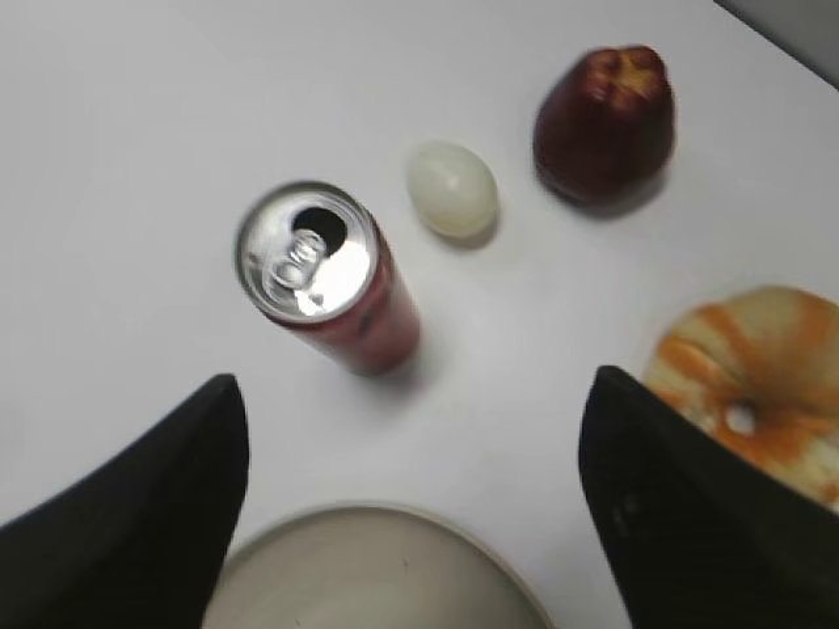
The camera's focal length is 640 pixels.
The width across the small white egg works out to 45 millimeters.
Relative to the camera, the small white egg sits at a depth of 318 millimeters.
